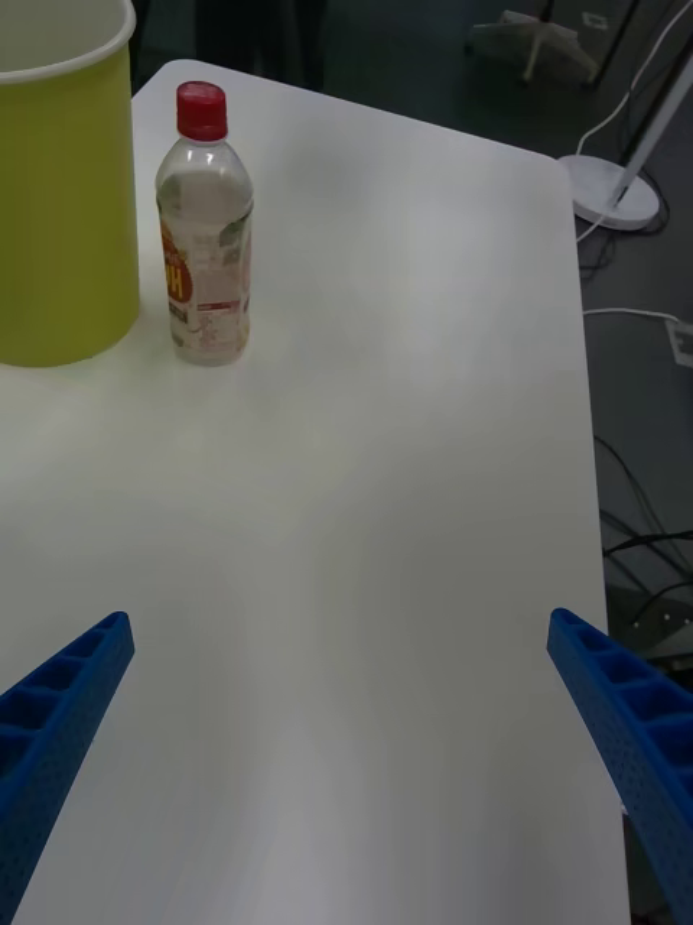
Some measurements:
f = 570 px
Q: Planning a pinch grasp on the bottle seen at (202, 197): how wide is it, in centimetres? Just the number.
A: 6.0
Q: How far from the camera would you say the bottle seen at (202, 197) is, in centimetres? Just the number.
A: 36.8
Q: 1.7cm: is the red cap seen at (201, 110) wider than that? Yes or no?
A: yes
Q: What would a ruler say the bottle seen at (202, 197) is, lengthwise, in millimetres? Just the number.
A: 206
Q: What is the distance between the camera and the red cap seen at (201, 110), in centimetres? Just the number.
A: 33.7
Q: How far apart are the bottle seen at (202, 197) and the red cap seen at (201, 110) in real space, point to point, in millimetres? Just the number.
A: 49
